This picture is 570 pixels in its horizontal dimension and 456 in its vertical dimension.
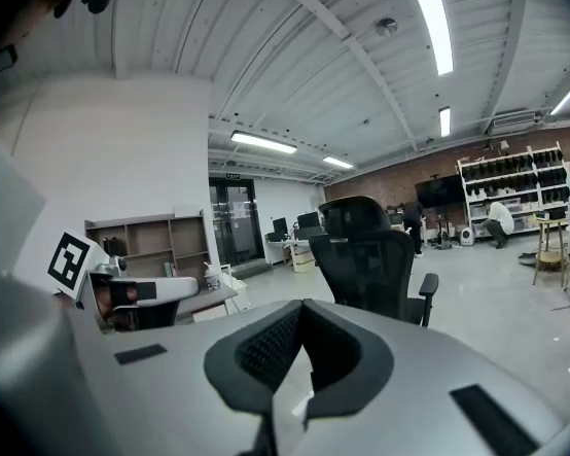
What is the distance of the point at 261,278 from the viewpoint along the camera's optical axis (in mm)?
3537

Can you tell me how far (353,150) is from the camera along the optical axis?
3.63 metres

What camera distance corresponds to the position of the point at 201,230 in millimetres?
1184

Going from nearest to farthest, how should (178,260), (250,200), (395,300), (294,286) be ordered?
1. (395,300)
2. (178,260)
3. (294,286)
4. (250,200)

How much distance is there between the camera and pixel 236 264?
159.67 inches

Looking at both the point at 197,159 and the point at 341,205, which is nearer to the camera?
the point at 341,205

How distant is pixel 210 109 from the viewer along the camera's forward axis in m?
1.80

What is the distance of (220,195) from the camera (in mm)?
3956

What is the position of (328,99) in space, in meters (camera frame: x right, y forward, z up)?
(0.606, 1.850, 1.923)

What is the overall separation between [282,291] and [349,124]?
336.4 centimetres

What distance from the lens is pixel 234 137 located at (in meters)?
1.97

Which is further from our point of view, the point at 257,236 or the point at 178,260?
the point at 257,236

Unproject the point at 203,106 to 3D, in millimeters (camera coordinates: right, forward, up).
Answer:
(-861, 1260, 1214)

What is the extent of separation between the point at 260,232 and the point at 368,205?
3.94 m

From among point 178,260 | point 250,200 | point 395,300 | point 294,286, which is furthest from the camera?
point 250,200

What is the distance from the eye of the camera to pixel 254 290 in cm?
284.2

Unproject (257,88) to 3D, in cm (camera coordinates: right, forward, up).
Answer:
(-39.1, 156.9, 176.3)

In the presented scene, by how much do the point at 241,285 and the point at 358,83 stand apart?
2994 mm

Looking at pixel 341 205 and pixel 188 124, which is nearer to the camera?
pixel 341 205

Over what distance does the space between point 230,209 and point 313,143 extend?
8.698 feet

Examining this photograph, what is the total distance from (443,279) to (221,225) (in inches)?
181.38

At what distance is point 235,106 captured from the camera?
72.45 inches

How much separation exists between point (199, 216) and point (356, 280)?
1161 mm
